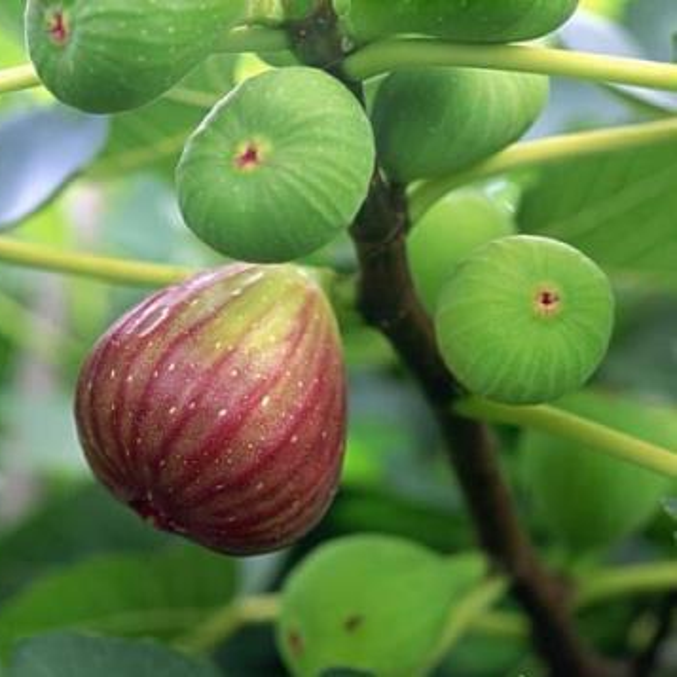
(1) check: width of the green unripe fig seen at (368, 605) < 6 centimetres? (Y/N)
Solution: Y.
(2) How wide is the ripe purple fig seen at (220, 406), so I know how far to open the claw? A rough figure will do. Don't use digits.
Solution: Five centimetres.
(3) Compare the ripe purple fig seen at (220, 406) with the green unripe fig seen at (368, 605): which one is closer to the camera?
Solution: The ripe purple fig.
(4) Work out how long the green unripe fig seen at (368, 605) is. A rough figure will do. Don't use digits.
Solution: Four centimetres.
